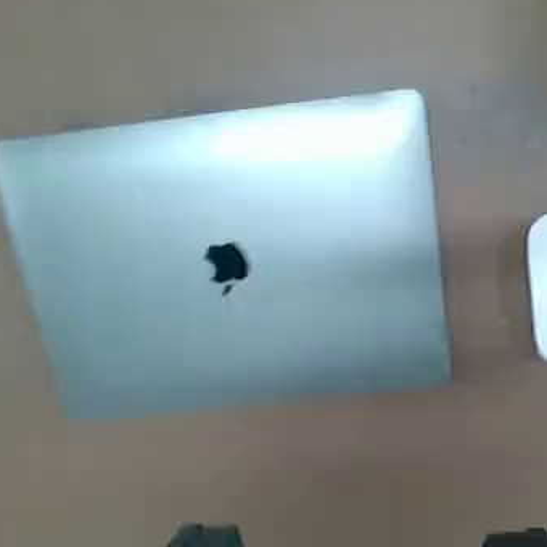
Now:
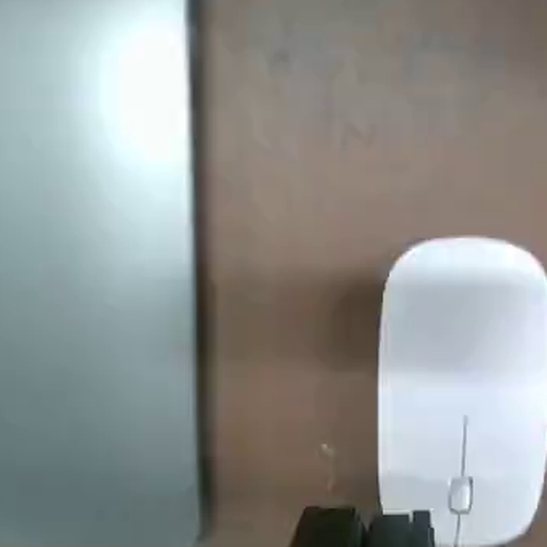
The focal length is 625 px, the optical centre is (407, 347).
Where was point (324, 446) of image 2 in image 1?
[502, 320]
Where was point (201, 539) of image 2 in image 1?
[448, 375]
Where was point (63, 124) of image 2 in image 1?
[375, 186]
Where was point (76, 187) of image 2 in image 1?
[383, 213]
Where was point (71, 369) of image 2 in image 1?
[385, 298]
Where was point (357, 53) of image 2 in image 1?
[503, 131]
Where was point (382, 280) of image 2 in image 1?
[524, 235]
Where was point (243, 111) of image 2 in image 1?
[453, 166]
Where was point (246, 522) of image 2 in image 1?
[469, 363]
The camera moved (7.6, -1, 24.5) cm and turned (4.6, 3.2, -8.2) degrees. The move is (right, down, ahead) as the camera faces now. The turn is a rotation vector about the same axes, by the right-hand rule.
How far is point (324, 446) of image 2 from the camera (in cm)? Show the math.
Same point in image 1: (502, 320)
Lens distortion: small
With the camera's turn undone = (502, 320) rotated by (-4.6, -3.2, 8.2) degrees = (466, 381)
Shift in x = 466 - 324 = 142 px
Pixels from centre = 466 - 407 = 59 px
Depth = (focal length * move right - pixels from centre * move ahead) / shift = (625 * 7.6 - 59 * 24.5) / 142 = (4750 - 1445.5) / 142 = 3304.5 / 142 = 23.3 cm
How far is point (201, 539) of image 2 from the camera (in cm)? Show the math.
Same point in image 1: (448, 375)
Lens distortion: small
With the camera's turn undone = (448, 375) rotated by (-4.6, -3.2, 8.2) degrees = (405, 428)
Shift in x = 405 - 201 = 204 px
Pixels from centre = 405 - 407 = -2 px
Depth = (focal length * move right - pixels from centre * move ahead) / shift = (625 * 7.6 - (-2) * 24.5) / 204 = (4750 - (-49)) / 204 = 4799 / 204 = 23.5 cm
